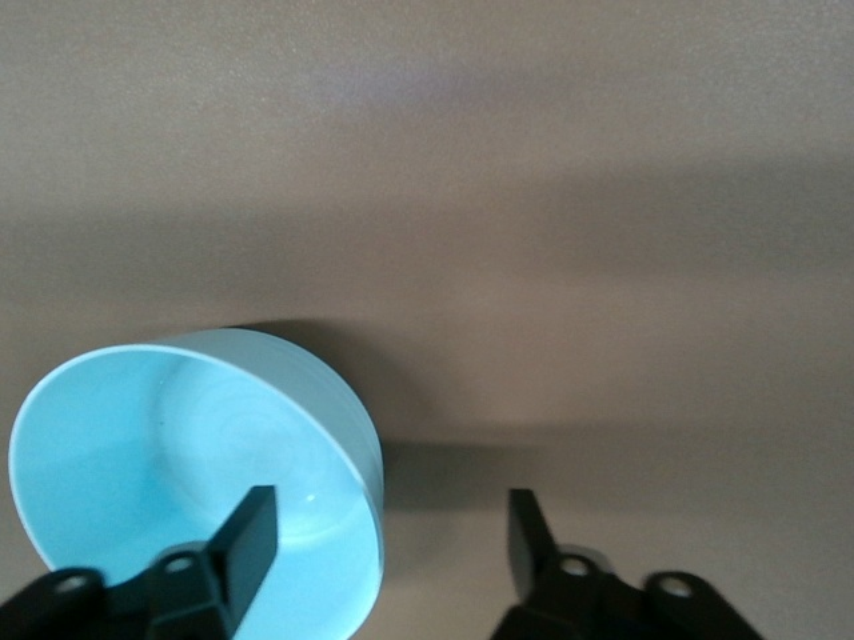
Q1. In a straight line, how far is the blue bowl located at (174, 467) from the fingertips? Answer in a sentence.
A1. That's about 9.9 cm.

